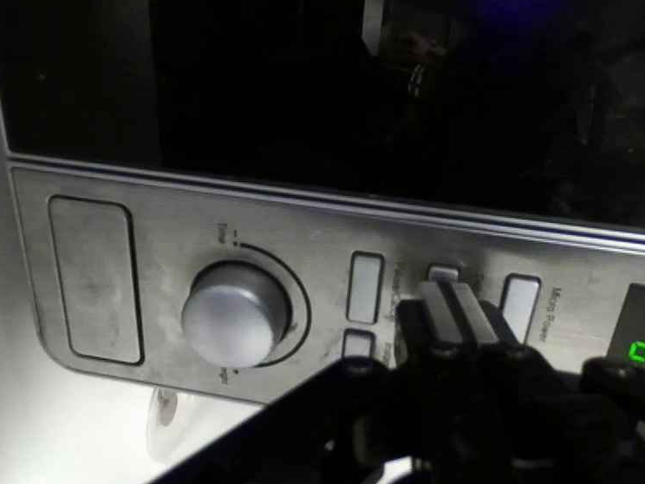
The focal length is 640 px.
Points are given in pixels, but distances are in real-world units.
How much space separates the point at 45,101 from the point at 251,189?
0.068 metres

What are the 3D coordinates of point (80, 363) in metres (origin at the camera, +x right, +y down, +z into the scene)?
(-0.088, 0.044, 0.234)

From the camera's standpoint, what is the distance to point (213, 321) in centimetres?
19.5

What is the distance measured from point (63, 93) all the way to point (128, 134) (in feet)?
0.074

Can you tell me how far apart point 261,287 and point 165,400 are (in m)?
0.236

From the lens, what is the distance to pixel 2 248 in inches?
9.22

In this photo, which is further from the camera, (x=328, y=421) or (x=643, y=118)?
(x=643, y=118)

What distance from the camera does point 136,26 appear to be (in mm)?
177

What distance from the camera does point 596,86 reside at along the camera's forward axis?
0.150 m

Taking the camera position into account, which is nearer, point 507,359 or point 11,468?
point 507,359

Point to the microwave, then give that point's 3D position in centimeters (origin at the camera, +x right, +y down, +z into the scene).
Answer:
(441,136), at (3.1, -2.7, 16.5)

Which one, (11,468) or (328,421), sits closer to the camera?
(328,421)

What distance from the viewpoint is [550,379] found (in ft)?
0.393

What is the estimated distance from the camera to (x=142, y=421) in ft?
1.235

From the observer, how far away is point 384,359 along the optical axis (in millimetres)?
197

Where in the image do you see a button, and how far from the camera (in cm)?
(444,272), 17.8 cm

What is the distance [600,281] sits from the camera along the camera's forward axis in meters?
0.169

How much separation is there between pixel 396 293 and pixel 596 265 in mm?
55

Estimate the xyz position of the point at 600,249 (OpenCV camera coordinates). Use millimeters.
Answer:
(73, 2, 165)
